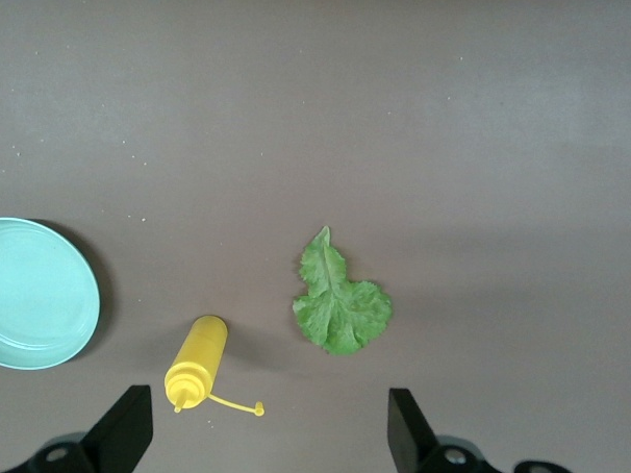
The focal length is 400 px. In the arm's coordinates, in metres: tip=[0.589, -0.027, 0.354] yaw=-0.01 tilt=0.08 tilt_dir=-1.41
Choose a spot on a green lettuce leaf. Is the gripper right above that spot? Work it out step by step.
Green lettuce leaf: pixel (343, 314)
Where the gripper would land: (285, 244)
Gap right in the picture ≈ 0.073 m
Gap up in the picture ≈ -0.092 m
Picture right, in the arm's axes = (cos(yaw), sin(yaw)) = (cos(-0.01), sin(-0.01)) = (1.000, -0.010)
Picture up, in the arm's axes = (-sin(yaw), cos(yaw)) = (0.010, 1.000)
Move = gap right × picture right + gap up × picture up = 0.073 × (1.000, -0.010) + (-0.092) × (0.010, 1.000) = (0.072, -0.093) m
Target = tip + move = (0.589, -0.027) + (0.072, -0.093) = (0.661, -0.120) m
Length of the move = √(0.072² + (-0.093)²) = 0.118 m
Lined up (within 0.02 m)? 0.118 ≥ 0.02, so no
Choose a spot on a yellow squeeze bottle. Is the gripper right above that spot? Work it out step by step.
Yellow squeeze bottle: pixel (192, 373)
Where the gripper would land: (285, 244)
Gap right in the picture ≈ -0.089 m
Gap up in the picture ≈ -0.097 m
Picture right, in the arm's axes = (cos(yaw), sin(yaw)) = (cos(-0.01), sin(-0.01)) = (1.000, -0.010)
Picture up, in the arm's axes = (-sin(yaw), cos(yaw)) = (0.010, 1.000)
Move = gap right × picture right + gap up × picture up = -0.089 × (1.000, -0.010) + (-0.097) × (0.010, 1.000) = (-0.090, -0.096) m
Target = tip + move = (0.589, -0.027) + (-0.090, -0.096) = (0.499, -0.123) m
Length of the move = √((-0.090)² + (-0.096)²) = 0.132 m
Lined up (within 0.02 m)? 0.132 ≥ 0.02, so no
